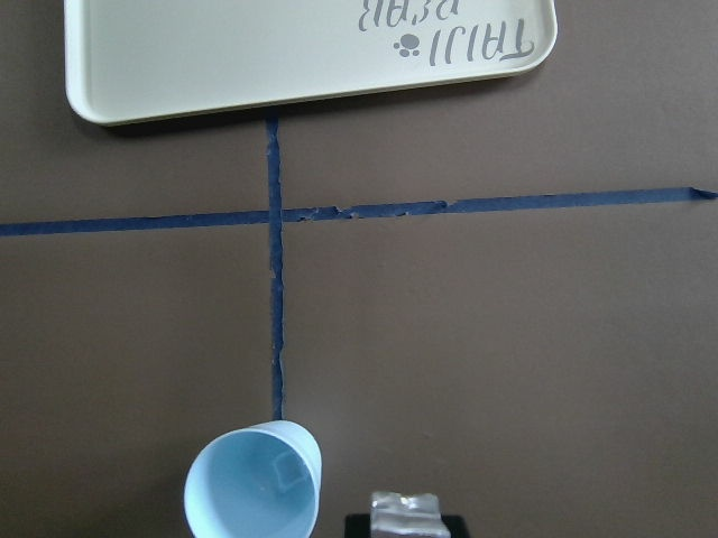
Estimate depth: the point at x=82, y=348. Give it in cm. Somewhere near 40 cm.
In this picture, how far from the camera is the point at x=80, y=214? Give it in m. Its depth is about 0.41 m.
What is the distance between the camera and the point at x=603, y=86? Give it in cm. About 38 cm.
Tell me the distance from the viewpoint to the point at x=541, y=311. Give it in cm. Close to 37 cm.
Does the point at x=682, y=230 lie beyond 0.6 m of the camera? No.
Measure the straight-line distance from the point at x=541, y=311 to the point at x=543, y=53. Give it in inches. They're about 8 in apart.
